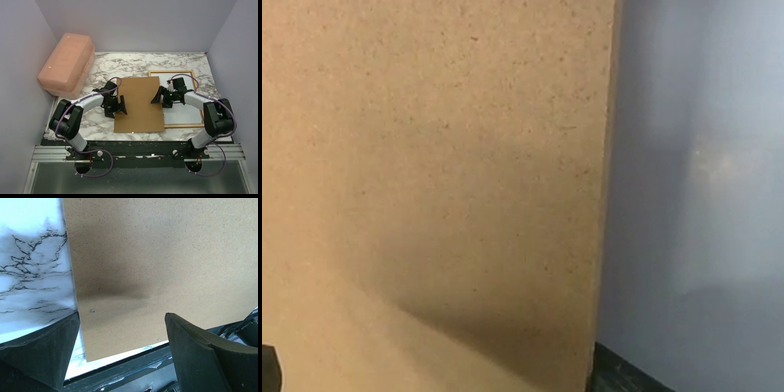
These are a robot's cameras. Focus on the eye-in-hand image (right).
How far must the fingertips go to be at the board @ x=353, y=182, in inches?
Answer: About 2.0 in
